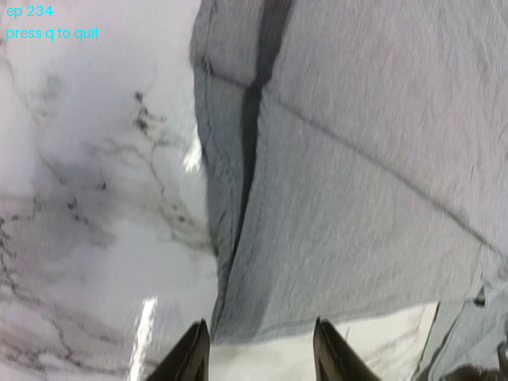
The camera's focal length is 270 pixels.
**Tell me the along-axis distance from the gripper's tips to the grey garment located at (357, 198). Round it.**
0.05 m or so.

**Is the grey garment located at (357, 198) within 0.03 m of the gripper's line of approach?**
No.

